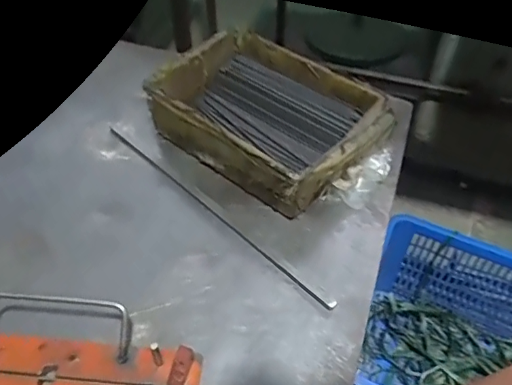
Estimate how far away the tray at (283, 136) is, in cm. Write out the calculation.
Endpoints: (180, 56), (352, 167)
Physical size ≈ 25.4 cm
Apparent size = √((352 - 180)² + (167 - 56)²) = 205 px
Focal length ≈ 490 px
Depth = focal length × physical size / apparent size = 490 × 25.4 / 205 = 60.7 cm
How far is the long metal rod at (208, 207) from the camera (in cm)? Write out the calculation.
Endpoints: (110, 126), (335, 307)
Physical size ≈ 32.9 cm
Apparent size = √((335 - 110)² + (307 - 126)²) = 289 px
Depth = focal length × physical size / apparent size = 490 × 32.9 / 289 = 55.8 cm
